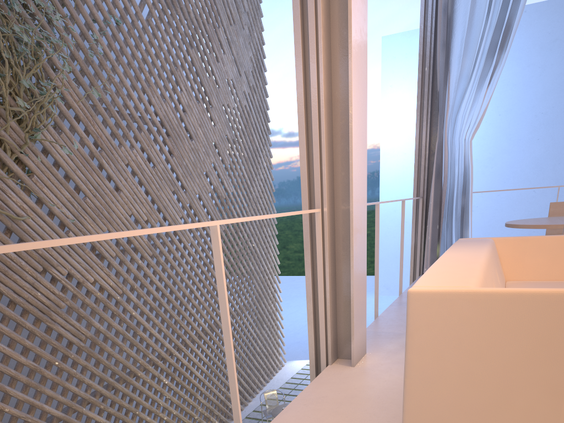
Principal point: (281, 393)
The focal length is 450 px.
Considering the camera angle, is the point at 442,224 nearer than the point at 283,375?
Yes

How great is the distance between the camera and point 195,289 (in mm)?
3552

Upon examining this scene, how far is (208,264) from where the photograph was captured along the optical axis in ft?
12.2

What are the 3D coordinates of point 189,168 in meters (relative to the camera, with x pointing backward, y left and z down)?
(-3.37, 0.69, -1.67)

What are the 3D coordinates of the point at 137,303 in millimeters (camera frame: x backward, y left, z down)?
(-2887, 921, -573)

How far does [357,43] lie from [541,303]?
0.91 metres

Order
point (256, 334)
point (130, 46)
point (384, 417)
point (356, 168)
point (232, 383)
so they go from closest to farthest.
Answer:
point (232, 383) → point (384, 417) → point (356, 168) → point (130, 46) → point (256, 334)

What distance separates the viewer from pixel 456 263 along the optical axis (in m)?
1.05

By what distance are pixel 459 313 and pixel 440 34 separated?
7.85ft

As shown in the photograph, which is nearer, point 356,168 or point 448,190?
point 356,168

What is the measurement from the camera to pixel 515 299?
756 millimetres

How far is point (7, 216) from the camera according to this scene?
2006 mm

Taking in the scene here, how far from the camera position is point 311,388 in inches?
52.6

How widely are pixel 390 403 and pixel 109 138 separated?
2364 mm

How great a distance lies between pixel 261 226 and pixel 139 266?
7.35 ft

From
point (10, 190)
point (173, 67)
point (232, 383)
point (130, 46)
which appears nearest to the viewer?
point (232, 383)

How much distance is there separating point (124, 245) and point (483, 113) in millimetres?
2227

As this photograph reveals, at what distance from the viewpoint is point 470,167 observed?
9.00 ft

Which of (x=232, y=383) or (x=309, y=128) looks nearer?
(x=232, y=383)

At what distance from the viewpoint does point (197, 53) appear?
3.37 metres

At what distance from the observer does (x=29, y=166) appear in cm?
208

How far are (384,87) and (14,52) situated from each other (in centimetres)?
787

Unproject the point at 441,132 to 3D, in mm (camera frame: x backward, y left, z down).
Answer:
(-2643, -930, -1524)
